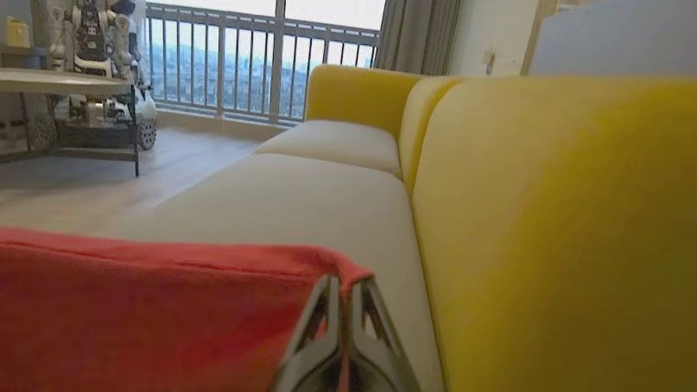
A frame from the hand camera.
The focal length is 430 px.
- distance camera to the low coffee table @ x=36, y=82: 1.73 m
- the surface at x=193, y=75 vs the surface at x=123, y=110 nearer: the surface at x=123, y=110
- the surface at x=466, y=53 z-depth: 2.73 m
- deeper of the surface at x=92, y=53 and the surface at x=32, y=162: the surface at x=92, y=53
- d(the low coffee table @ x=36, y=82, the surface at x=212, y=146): 1.55 m
